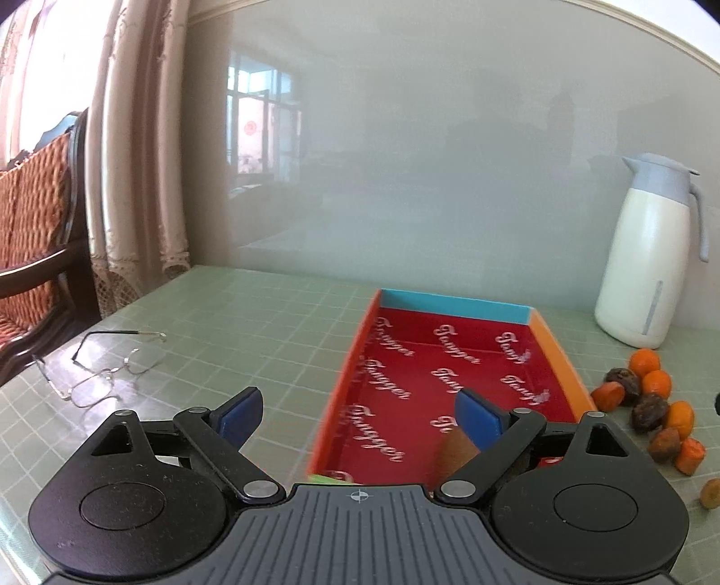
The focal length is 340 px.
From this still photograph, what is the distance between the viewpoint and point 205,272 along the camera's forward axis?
0.544 m

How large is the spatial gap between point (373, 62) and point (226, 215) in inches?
14.87

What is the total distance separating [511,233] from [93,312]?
827 millimetres

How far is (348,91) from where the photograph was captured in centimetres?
44.6

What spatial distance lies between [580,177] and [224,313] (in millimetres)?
547

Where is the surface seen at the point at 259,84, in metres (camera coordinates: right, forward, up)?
(-0.174, 0.469, 0.394)

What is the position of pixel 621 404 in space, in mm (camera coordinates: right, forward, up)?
(258, 248, -92)

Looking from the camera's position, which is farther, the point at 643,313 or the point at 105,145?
the point at 105,145

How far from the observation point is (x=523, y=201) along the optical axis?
44.4 cm

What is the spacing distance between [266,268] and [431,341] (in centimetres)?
37.1

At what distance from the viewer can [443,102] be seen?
0.419m

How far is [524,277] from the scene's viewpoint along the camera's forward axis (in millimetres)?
486

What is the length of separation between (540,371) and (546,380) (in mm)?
19

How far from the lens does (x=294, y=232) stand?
0.562 m

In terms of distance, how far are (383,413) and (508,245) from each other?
0.355 m

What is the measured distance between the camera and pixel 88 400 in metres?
0.223

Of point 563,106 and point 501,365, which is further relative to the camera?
point 563,106

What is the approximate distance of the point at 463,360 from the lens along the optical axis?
326 mm

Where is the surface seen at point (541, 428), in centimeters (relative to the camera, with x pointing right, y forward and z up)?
(5.2, 8.3, -3.4)

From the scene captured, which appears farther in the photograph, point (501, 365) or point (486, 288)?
point (486, 288)

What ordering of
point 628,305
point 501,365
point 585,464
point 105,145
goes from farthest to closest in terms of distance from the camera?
point 105,145
point 628,305
point 501,365
point 585,464

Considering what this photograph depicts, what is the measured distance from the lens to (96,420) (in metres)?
0.206

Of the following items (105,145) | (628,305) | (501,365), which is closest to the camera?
(501,365)
